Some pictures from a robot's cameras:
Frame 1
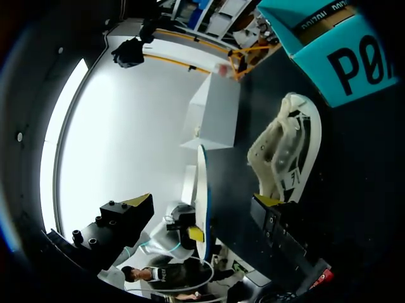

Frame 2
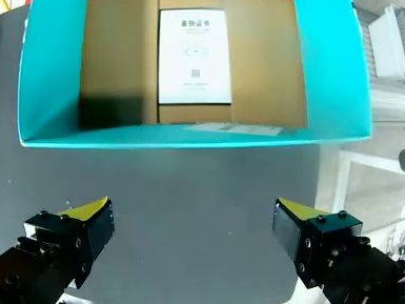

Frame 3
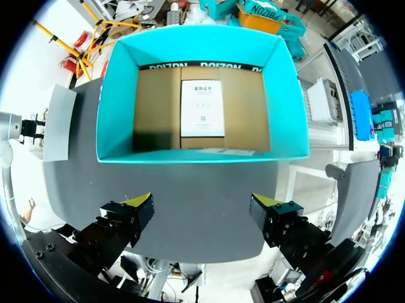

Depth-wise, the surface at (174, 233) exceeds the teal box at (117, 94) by 10.5 cm.
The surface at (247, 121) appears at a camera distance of 34.9 cm.
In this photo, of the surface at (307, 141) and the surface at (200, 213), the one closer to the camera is the surface at (307, 141).
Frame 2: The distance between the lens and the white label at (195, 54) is 33.3 cm.
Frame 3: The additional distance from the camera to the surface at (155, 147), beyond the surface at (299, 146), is 11.8 cm.
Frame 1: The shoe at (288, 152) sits 18.6 cm from the camera.
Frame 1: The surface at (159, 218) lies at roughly 147.2 cm from the camera.
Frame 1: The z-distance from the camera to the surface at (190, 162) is 171.5 cm.
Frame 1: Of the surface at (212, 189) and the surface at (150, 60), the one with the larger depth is the surface at (150, 60).
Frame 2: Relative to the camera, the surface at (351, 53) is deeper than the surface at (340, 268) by 15.9 cm.
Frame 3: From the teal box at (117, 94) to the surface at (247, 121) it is 34.3 cm.
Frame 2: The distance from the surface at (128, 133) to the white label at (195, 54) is 17.2 cm.
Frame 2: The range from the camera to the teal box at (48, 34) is 21.2 cm.
